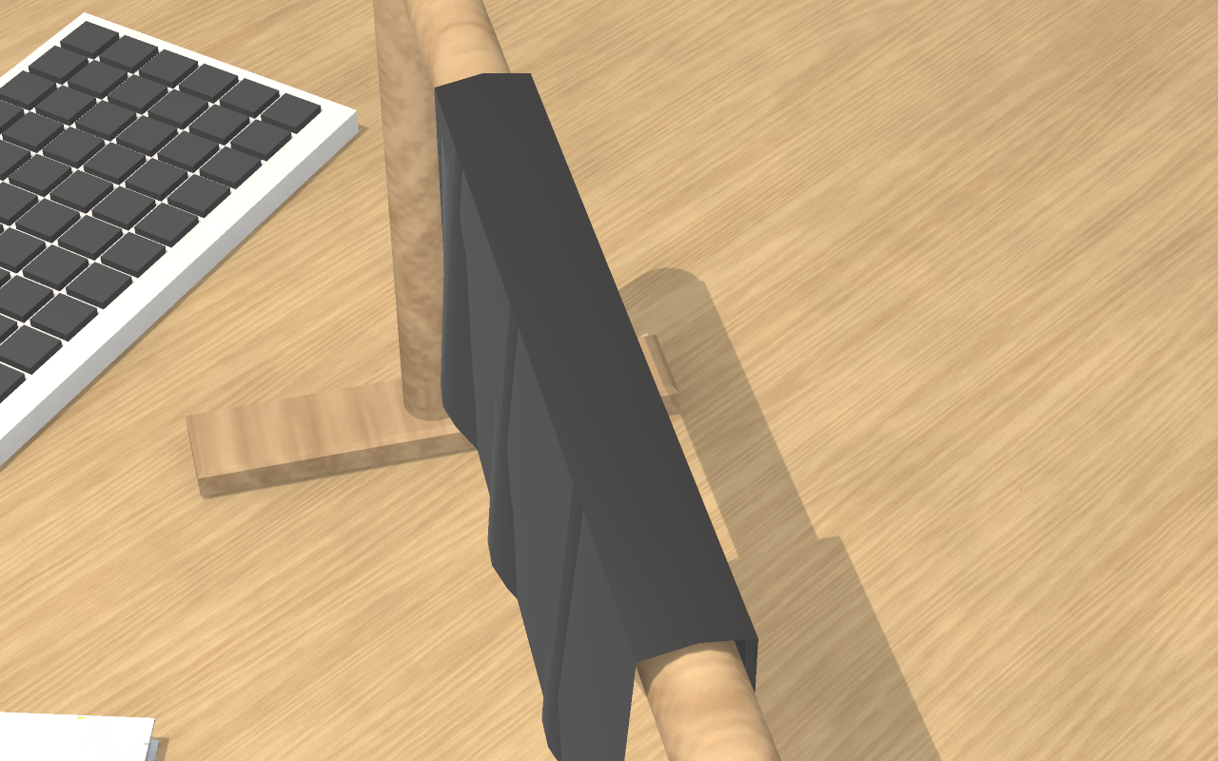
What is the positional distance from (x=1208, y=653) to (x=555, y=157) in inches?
11.52

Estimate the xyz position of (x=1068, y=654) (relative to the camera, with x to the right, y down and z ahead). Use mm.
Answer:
(139, 83, 750)

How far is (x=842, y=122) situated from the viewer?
3.105 ft

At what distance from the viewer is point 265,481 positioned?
0.799m

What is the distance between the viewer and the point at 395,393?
817mm

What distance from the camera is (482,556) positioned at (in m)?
0.780

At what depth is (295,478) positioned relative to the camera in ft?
2.630

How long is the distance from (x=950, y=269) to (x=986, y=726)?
0.685 feet

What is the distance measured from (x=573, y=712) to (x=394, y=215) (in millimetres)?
265

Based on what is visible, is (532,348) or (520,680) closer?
(532,348)

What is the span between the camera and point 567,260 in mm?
549

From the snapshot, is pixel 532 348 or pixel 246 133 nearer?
pixel 532 348

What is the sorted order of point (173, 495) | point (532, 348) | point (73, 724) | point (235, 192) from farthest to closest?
point (235, 192) > point (173, 495) > point (73, 724) > point (532, 348)

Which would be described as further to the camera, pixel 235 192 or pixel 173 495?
pixel 235 192

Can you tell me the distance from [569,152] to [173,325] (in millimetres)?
168

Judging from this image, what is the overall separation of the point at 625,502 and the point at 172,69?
1.641 feet

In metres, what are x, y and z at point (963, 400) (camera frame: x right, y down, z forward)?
(0.119, 0.007, 0.832)

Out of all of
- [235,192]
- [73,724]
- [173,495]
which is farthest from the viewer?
[235,192]

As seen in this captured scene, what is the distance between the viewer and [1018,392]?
835mm

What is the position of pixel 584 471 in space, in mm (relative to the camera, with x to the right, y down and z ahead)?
(-5, 18, 501)

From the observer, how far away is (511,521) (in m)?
0.573

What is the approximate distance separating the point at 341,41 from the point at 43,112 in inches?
4.97

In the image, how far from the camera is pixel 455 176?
58.5 centimetres
